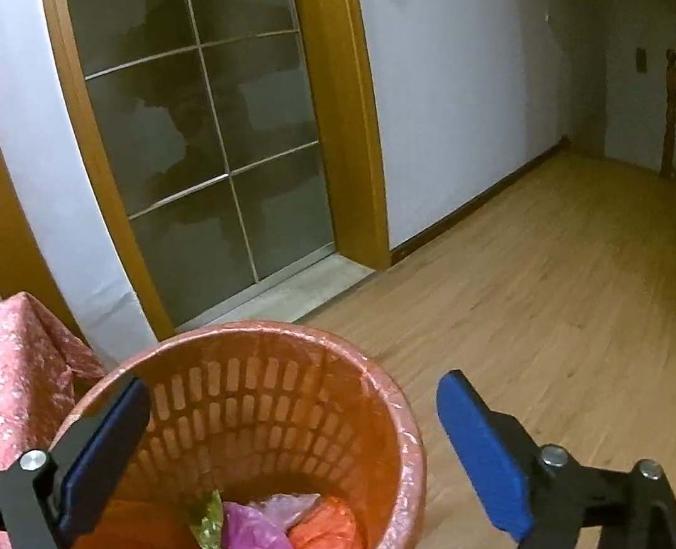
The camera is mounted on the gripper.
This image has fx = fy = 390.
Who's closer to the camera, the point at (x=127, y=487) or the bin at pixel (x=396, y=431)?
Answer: The bin at pixel (x=396, y=431)
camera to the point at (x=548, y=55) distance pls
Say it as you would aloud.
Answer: Eight feet
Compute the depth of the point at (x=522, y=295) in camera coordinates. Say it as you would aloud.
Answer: Five feet
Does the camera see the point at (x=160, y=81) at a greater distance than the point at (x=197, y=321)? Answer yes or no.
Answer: No
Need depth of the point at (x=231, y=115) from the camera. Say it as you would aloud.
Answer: Four feet
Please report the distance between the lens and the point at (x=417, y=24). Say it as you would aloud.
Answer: Five feet
